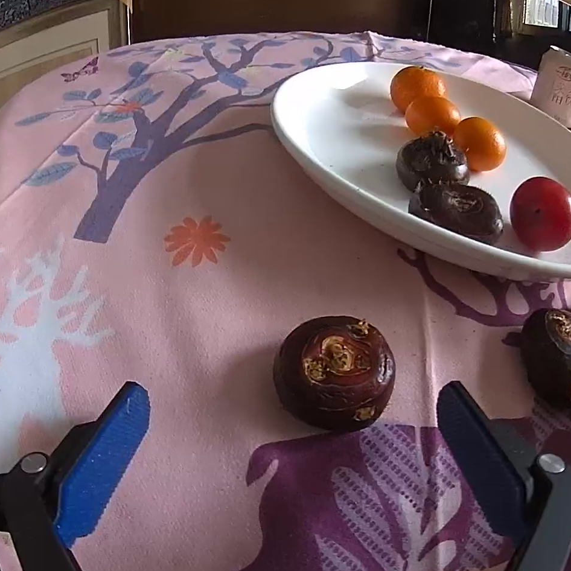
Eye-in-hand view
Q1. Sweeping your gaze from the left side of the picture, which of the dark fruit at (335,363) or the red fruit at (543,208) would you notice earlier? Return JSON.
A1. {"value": "the dark fruit"}

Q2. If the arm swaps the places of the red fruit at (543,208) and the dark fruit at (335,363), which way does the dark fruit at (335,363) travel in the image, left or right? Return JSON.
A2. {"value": "right"}

